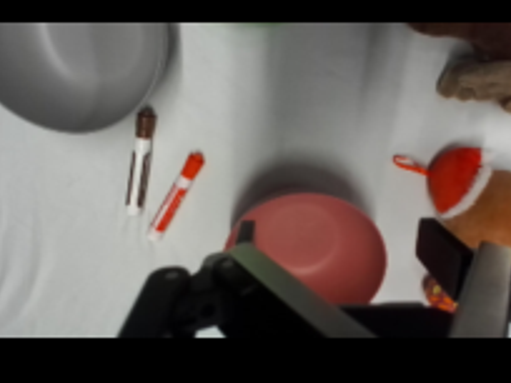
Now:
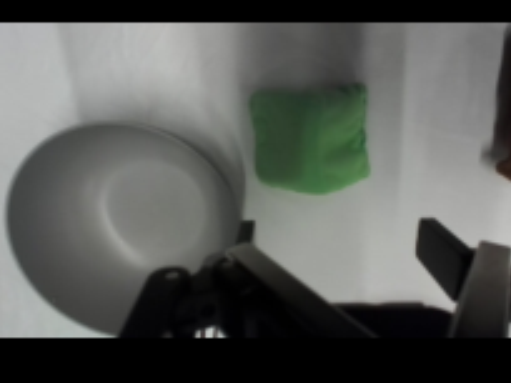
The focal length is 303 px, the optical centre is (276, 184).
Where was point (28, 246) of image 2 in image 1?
out of view
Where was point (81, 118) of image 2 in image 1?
out of view
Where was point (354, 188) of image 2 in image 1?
[282, 34]
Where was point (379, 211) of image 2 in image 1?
[303, 61]
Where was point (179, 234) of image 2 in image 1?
[116, 60]
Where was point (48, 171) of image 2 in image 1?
out of view
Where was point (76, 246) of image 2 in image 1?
[13, 50]
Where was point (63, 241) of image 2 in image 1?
out of view
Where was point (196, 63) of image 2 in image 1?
out of view
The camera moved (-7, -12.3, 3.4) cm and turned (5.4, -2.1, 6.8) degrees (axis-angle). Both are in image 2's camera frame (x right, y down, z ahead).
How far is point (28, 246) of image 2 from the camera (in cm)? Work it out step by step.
In image 1: out of view, so can't triangulate
Depth ≈ 23.4 cm
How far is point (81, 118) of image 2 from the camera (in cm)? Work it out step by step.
In image 1: out of view, so can't triangulate
Depth ≈ 26.0 cm
